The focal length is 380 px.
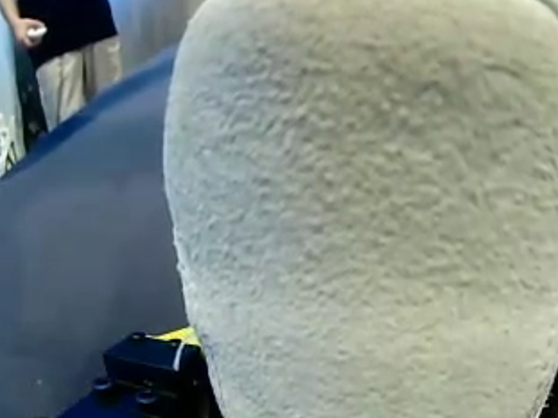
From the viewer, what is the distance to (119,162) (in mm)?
301

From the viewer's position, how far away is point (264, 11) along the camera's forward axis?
48mm

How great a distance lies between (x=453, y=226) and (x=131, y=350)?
7.4cm

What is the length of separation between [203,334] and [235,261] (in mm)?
19

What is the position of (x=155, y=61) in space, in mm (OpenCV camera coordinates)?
(-238, -253, 626)

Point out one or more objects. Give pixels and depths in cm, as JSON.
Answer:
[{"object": "shoe", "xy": [379, 171], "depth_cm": 4.7}]

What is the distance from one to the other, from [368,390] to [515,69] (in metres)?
0.053

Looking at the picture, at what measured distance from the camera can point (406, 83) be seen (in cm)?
4.4

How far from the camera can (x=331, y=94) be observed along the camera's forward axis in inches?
1.84

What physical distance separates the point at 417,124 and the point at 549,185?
0.073 feet

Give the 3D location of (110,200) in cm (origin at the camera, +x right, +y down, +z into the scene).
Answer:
(-12.3, -0.4, 25.3)

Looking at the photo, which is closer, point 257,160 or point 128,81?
point 257,160

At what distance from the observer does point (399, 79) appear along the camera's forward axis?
0.144ft

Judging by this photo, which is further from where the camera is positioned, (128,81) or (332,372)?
(128,81)

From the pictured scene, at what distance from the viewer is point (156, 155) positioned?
11.64 inches

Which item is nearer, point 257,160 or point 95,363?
point 257,160

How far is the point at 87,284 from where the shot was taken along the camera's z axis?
0.612 ft

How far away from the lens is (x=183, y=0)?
179.0 cm
